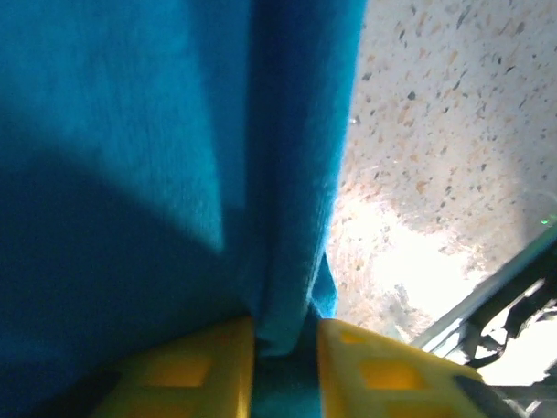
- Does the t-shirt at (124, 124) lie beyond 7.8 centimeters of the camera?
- No
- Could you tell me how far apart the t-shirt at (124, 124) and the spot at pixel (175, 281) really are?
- 3.3 centimeters
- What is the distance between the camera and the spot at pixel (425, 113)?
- 9.7 centimeters
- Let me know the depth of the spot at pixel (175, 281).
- 7.2 centimeters
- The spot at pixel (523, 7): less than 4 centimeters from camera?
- No
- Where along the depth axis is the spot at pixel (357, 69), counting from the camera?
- 7.7 centimeters
